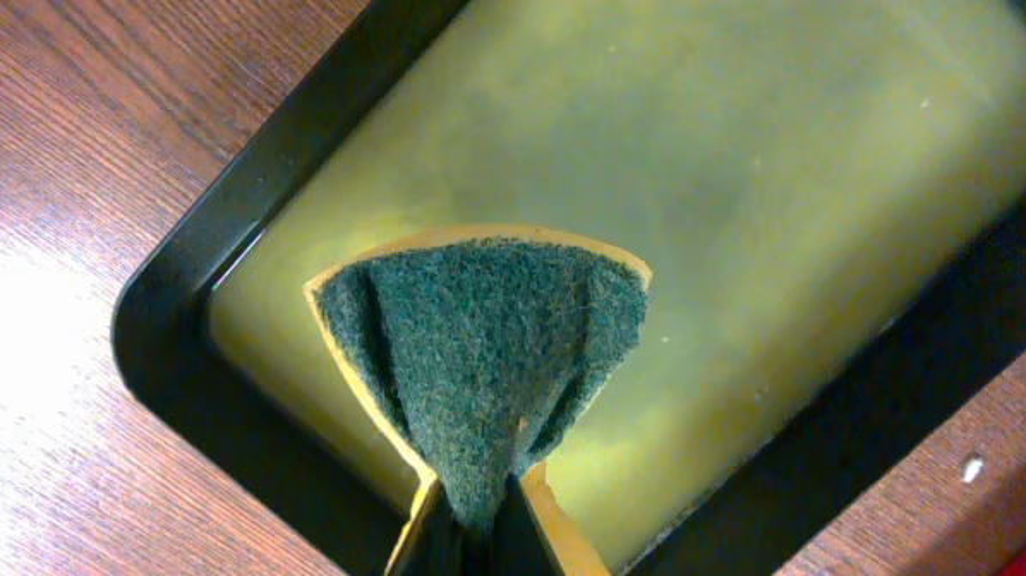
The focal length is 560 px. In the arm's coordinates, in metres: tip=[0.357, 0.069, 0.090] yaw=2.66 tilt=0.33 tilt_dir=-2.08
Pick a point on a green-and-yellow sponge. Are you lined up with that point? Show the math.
Green-and-yellow sponge: pixel (481, 345)
Where the gripper would land: (477, 372)
Error right in the picture: about 0.001 m
Error up in the picture: about 0.029 m
Picture right, in the arm's axes = (cos(yaw), sin(yaw)) = (cos(2.66), sin(2.66)) = (-0.886, 0.463)
Picture up, in the arm's axes = (-sin(yaw), cos(yaw)) = (-0.463, -0.886)
Move = error right * picture right + error up * picture up = 0.001 * (-0.886, 0.463) + 0.029 * (-0.463, -0.886) = (-0.014, -0.025) m
Goal = tip + move = (0.357, 0.069) + (-0.014, -0.025) = (0.343, 0.044) m
Length of the move = sqrt((-0.014)^2 + (-0.025)^2) = 0.029 m
Lined up (within 0.02 m)? 0.029 >= 0.02, so no
